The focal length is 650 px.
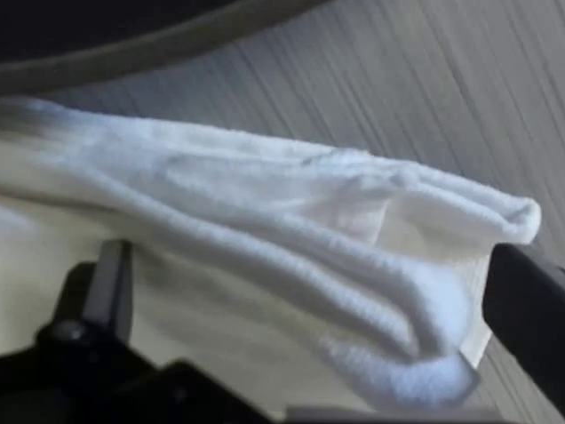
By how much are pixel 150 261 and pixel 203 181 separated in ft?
0.085

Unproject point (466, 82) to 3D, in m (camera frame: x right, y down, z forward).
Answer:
(0.047, -0.034, 0.178)

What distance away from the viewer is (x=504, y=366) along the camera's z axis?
0.221 m

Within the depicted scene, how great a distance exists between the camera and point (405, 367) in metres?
0.168

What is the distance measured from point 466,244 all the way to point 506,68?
0.047 m

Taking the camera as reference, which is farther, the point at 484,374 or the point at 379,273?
the point at 484,374

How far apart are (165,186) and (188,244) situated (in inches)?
0.63

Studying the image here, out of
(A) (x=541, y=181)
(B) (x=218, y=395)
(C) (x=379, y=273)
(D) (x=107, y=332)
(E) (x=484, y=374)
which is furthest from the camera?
(E) (x=484, y=374)

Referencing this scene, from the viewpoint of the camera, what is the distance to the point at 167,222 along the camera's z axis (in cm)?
16.3

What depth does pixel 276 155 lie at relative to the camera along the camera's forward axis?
0.582 ft

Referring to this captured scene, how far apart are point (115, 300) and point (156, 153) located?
0.171 ft

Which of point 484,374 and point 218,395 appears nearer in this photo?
point 218,395

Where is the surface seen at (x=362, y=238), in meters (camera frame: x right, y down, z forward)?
(0.021, 0.007, 0.180)

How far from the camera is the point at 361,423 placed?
0.332ft

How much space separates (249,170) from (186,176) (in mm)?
17

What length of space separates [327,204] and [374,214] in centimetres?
1.3

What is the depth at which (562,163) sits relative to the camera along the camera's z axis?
0.190m

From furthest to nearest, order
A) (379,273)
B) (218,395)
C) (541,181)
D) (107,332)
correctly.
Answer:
(541,181) → (379,273) → (107,332) → (218,395)

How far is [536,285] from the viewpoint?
15.0 cm

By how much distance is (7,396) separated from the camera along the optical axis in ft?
0.343

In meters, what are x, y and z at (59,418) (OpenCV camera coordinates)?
(-0.040, 0.037, 0.113)

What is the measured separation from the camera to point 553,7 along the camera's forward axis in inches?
6.71

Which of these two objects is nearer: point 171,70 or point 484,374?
point 171,70
